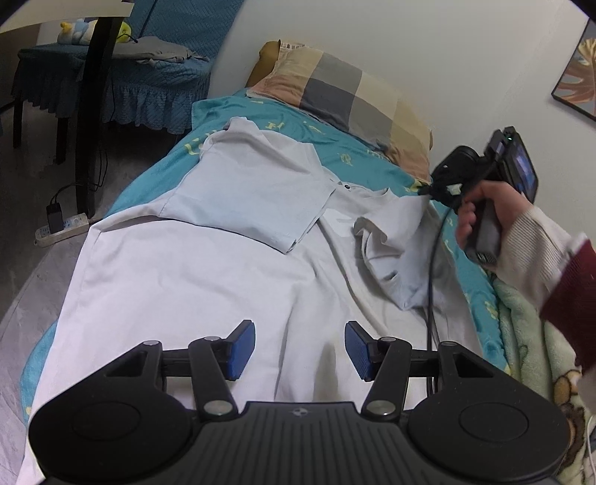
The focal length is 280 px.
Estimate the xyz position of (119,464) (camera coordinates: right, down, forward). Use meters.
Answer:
(-0.035, 0.040, 0.035)

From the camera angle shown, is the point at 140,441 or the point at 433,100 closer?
the point at 140,441

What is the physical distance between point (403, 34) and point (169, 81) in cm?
99.4

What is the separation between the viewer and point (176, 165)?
342 millimetres

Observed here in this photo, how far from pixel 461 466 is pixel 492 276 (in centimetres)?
74.4

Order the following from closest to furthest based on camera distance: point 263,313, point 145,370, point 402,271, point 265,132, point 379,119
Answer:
point 145,370 < point 263,313 < point 402,271 < point 265,132 < point 379,119

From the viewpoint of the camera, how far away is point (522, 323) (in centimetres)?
41.4

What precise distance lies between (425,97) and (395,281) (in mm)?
1201

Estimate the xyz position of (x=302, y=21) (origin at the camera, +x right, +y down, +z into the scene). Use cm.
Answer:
(1.0, -100.1, 85.5)

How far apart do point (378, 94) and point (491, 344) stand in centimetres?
93.3

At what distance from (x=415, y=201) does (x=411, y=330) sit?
19.8cm

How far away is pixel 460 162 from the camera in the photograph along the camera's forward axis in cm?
29.9

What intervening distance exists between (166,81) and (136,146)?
0.438 metres

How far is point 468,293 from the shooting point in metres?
0.508

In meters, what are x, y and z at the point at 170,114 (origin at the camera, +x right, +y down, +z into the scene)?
(-0.415, -0.468, 0.741)

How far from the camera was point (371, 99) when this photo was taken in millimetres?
877

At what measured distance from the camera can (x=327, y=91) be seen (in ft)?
2.660

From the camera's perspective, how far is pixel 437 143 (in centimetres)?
124.7

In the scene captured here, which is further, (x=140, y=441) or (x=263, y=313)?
(x=263, y=313)

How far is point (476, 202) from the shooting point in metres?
0.264

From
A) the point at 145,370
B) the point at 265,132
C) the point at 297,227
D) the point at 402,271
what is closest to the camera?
the point at 145,370

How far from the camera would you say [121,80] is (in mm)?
589

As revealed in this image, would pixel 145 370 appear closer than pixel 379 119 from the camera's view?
Yes
